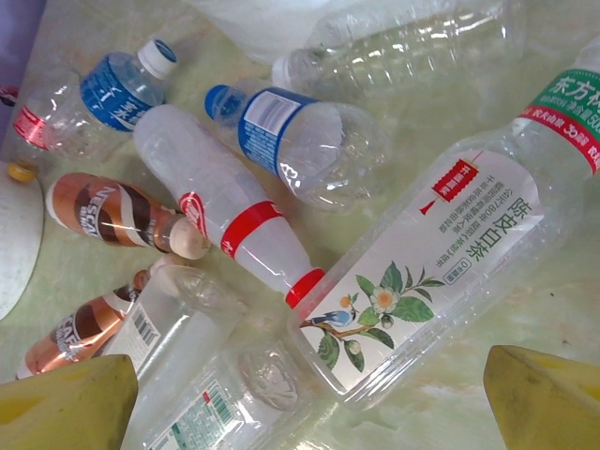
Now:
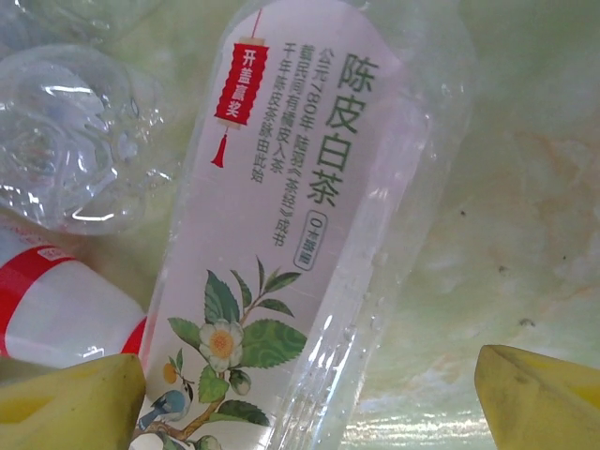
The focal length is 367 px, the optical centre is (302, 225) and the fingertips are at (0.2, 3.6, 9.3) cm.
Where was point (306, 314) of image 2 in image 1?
[439, 304]
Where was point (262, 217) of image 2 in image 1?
[435, 249]
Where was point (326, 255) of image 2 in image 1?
[462, 282]
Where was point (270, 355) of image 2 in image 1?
[410, 315]
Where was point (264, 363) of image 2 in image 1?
[405, 318]
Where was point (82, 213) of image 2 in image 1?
[322, 195]
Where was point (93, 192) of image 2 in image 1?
[332, 187]
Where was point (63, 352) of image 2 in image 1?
[265, 266]
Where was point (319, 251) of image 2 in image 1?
[459, 278]
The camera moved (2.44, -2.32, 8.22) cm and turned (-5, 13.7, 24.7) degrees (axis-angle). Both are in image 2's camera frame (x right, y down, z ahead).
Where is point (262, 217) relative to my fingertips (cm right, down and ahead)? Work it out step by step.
In image 1: (435, 249)
Lens distortion: small
Without the rotation = (435, 249) rotated by (5, -13.7, -24.7) degrees = (336, 181)
Disparity in x = 336 - 262 = 74 px
Pixels from centre = 336 - 302 = 34 px
Depth = (focal length * move right - pixels from centre * move ahead) / disparity = (367 * 2.44 - 34 * 8.22) / 74 = (895.48 - 279.48) / 74 = 616 / 74 = 8.3 cm
Right of the camera = (x - centre x) * depth / focal length = (262 - 302) * 8.3 / 367 = -0.9 cm
Down from the camera = (y - centre y) * depth / focal length = (217 - 225) * 8.3 / 367 = -0.2 cm
From the fingertips = (right, down, depth) - fingertips = (-0.9, -0.2, 8.3) - (0.2, 3.6, 9.3) = (-1.1, -3.8, -1.0) cm
Between the fingers? no
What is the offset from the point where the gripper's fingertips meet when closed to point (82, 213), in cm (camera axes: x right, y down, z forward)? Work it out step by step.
In image 1: (322, 195)
Lens distortion: small
Without the rotation = (322, 195) rotated by (5, -13.7, -24.7) degrees = (214, 176)
Disparity in x = 214 - 82 = 132 px
Pixels from centre = 214 - 302 = -88 px
Depth = (focal length * move right - pixels from centre * move ahead) / disparity = (367 * 2.44 - (-88) * 8.22) / 132 = (895.48 - (-723.36)) / 132 = 1618.84 / 132 = 12.3 cm
Right of the camera = (x - centre x) * depth / focal length = (82 - 302) * 12.3 / 367 = -7.4 cm
Down from the camera = (y - centre y) * depth / focal length = (213 - 225) * 12.3 / 367 = -0.4 cm
From the fingertips = (right, down, depth) - fingertips = (-7.4, -0.4, 12.3) - (0.2, 3.6, 9.3) = (-7.6, -4.0, 3.0) cm
Between the fingers? no
